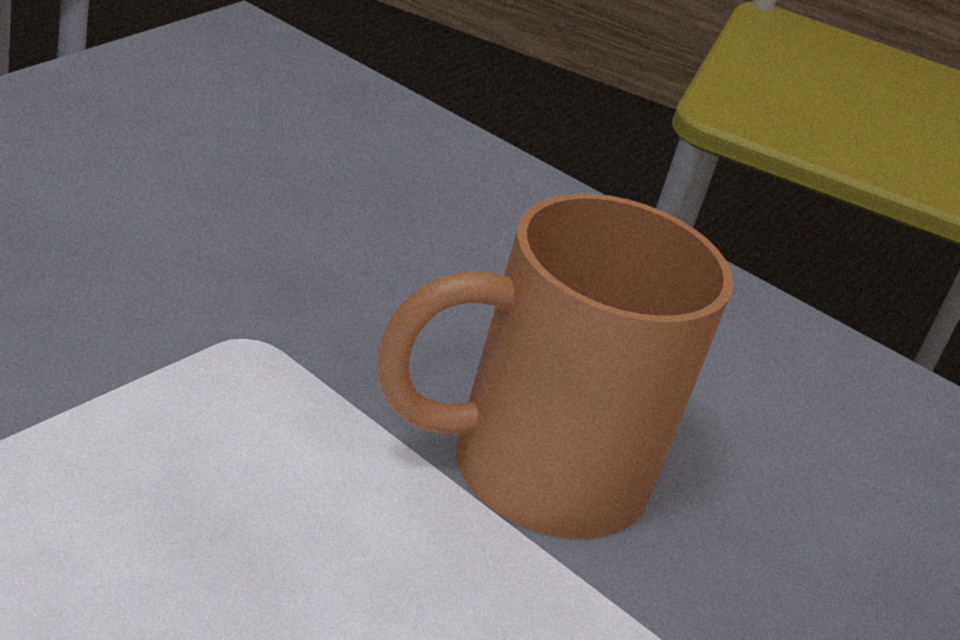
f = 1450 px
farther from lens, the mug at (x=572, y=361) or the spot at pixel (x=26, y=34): The spot at pixel (x=26, y=34)
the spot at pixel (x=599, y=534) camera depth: 478mm
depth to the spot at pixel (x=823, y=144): 1551mm
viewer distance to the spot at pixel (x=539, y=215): 464mm
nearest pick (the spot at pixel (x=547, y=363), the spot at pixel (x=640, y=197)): The spot at pixel (x=547, y=363)
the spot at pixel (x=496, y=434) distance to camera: 466mm
